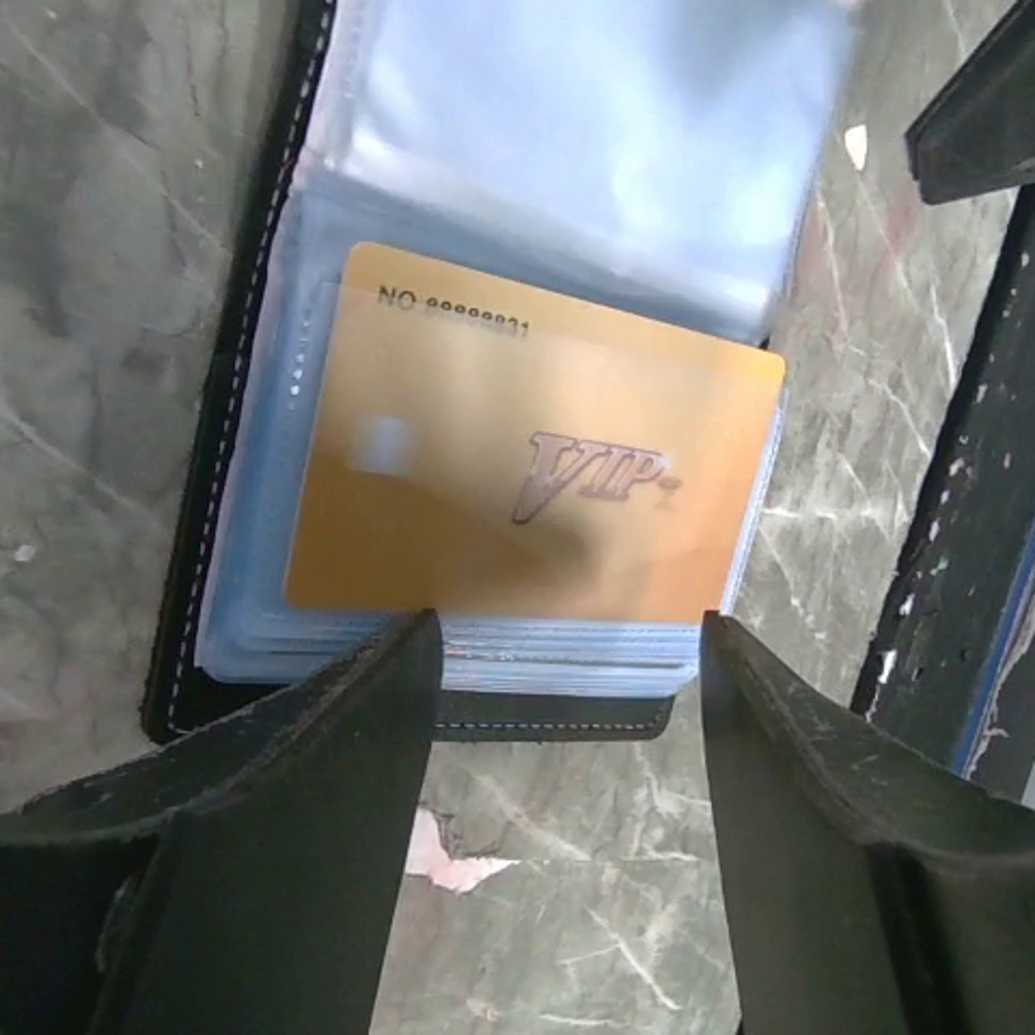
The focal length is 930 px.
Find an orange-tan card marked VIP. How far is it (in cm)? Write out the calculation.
Position in the image: (542, 425)
Edges: (502, 615), (569, 299)
Size in the image = sqrt((569 - 502)^2 + (615 - 299)^2) = 323 px
Physical size ≈ 5.4 cm
Depth = focal length * physical size / size in the image = 930 * 5.4 / 323 = 15.5 cm
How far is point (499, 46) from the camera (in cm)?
14.0
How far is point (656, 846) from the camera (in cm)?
21.8
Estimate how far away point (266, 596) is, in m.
0.134
